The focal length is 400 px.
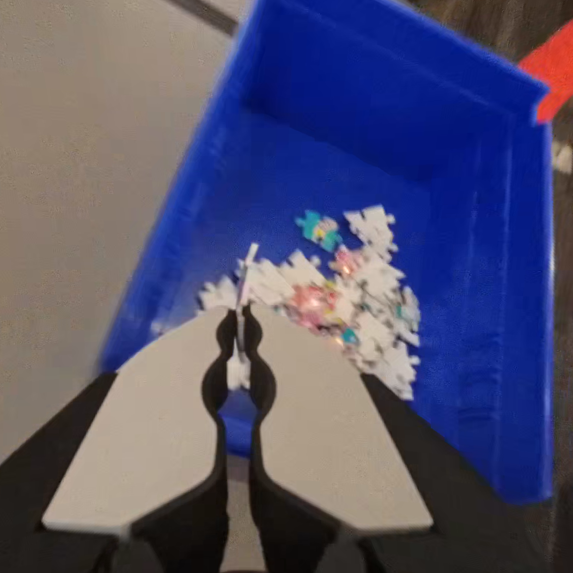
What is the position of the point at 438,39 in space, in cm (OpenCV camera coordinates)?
(9.8, -16.1, 30.9)

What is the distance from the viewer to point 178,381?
3.45 inches

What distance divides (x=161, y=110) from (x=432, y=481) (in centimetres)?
33.2

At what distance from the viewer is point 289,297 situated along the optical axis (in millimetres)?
284

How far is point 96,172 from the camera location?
0.930ft

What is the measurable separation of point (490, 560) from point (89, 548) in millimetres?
60

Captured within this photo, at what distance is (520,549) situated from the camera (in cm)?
6.0

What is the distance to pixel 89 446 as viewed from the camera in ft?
0.225

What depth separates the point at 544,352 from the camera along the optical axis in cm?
23.0

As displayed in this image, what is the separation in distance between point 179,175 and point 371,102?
21.8cm

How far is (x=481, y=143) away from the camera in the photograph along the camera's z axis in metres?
0.361

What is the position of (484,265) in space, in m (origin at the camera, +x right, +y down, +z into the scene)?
(0.132, -0.010, 0.296)

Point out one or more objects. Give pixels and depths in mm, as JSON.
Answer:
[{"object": "blue bin", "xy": [487, 274], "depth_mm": 290}]

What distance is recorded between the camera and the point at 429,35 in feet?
1.011
